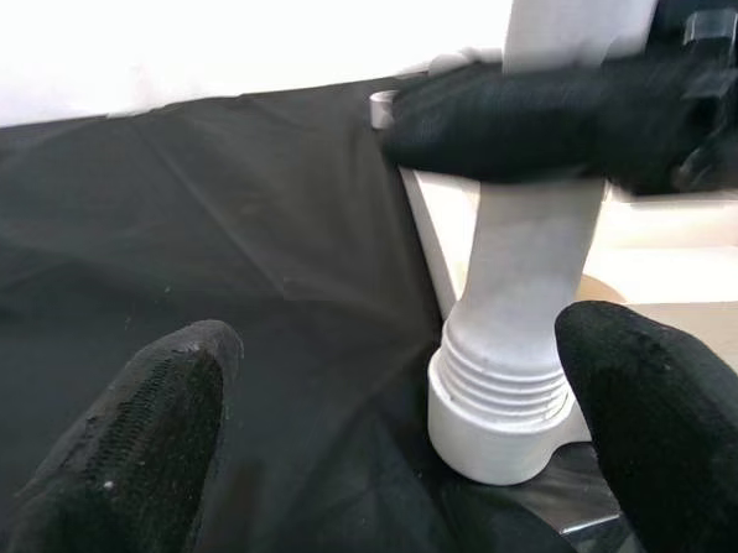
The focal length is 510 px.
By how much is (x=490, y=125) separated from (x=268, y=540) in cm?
16.9

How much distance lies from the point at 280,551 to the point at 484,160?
0.160 m

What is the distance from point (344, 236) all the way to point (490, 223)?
9.66 inches

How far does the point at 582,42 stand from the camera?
4.40 inches

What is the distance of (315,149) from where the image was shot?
0.553 m

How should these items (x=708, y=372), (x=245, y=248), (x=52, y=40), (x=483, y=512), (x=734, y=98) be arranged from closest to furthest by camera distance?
1. (x=708, y=372)
2. (x=734, y=98)
3. (x=483, y=512)
4. (x=245, y=248)
5. (x=52, y=40)

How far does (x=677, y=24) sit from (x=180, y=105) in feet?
2.323

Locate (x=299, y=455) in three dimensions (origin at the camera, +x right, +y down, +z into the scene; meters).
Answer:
(-0.031, 0.079, 0.220)

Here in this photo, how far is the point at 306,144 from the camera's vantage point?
1.852 ft

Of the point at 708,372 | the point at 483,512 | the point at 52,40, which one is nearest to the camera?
the point at 708,372

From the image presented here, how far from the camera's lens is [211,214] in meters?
0.434

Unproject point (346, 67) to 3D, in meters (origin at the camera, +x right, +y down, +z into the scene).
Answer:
(-0.035, -0.311, 0.751)

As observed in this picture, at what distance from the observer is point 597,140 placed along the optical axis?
10.1 centimetres

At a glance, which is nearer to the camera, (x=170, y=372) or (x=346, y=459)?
(x=170, y=372)

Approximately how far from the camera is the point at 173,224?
0.421 meters

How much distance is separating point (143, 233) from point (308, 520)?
0.978 ft

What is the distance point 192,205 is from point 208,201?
0.015 meters

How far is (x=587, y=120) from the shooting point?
0.326ft

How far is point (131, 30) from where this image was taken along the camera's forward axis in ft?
1.969

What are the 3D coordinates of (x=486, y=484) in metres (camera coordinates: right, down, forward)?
(0.047, 0.084, 0.201)

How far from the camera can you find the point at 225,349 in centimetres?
9.2

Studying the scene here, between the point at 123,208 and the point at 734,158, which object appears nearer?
the point at 734,158

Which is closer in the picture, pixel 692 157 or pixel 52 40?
pixel 692 157
